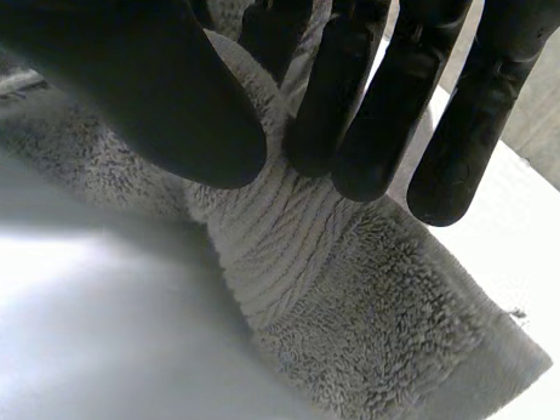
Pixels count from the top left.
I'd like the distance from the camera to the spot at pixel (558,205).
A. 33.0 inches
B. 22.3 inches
B
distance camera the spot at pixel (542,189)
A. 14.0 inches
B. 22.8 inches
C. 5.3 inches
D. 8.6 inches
B
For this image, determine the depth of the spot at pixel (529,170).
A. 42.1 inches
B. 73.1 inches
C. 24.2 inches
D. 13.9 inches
C
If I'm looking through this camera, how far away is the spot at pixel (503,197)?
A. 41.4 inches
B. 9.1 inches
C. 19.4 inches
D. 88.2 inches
C
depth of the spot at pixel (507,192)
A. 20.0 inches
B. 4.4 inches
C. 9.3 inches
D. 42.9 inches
A
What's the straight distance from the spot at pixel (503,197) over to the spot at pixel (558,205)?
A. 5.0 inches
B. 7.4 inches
A
